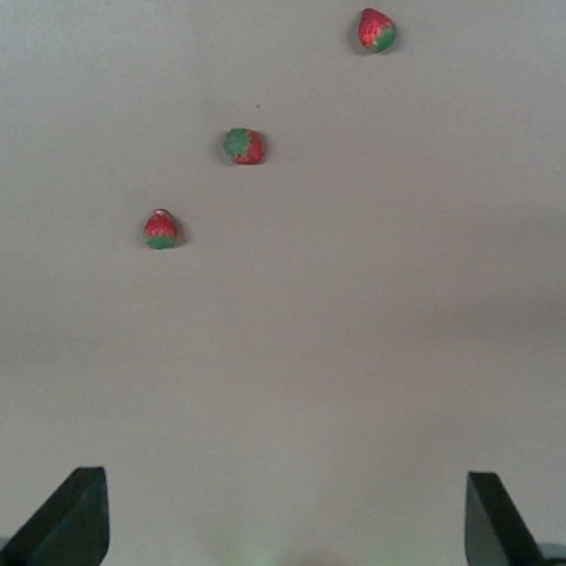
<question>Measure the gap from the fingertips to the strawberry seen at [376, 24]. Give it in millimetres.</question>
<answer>437 mm</answer>
